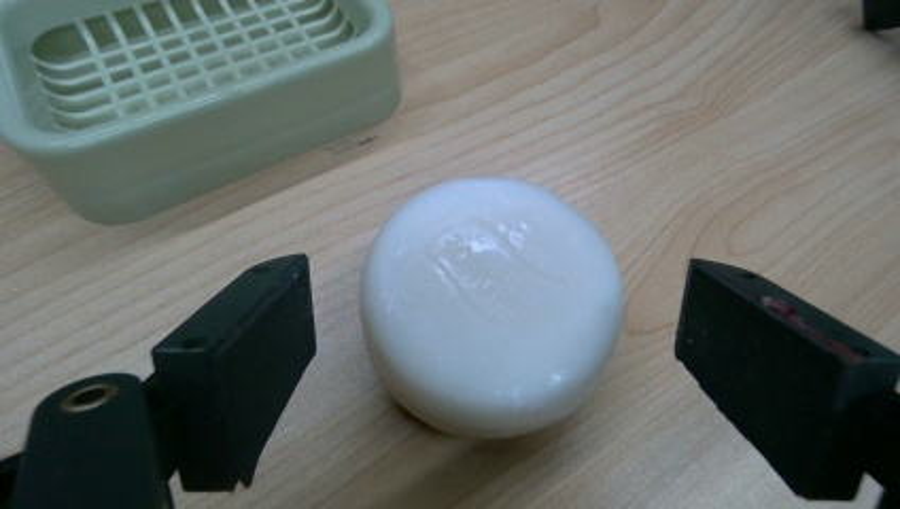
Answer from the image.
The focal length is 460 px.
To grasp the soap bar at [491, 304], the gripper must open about 6.1cm.
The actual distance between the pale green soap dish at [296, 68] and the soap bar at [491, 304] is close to 9.7cm.
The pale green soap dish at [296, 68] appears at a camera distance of 14.2cm.
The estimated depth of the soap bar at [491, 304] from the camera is 10.4cm.
